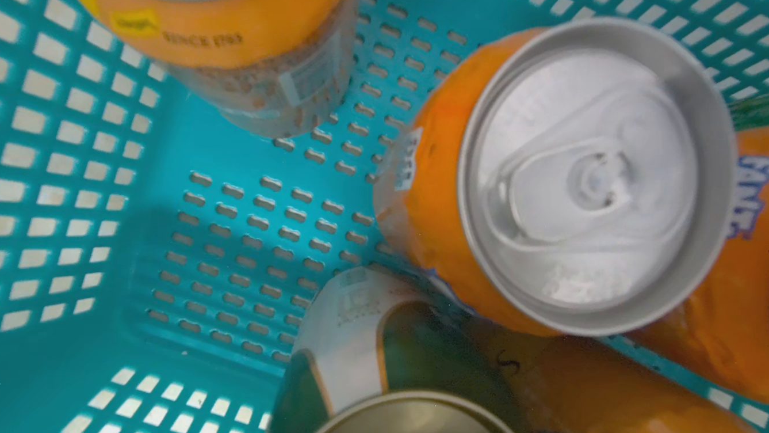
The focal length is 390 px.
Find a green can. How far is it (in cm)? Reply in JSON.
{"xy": [396, 414], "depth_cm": 7.8}
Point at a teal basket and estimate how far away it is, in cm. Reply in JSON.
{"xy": [85, 253], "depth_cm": 15.6}
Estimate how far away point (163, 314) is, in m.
0.18
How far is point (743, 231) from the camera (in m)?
0.09
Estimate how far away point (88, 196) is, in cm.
15.1
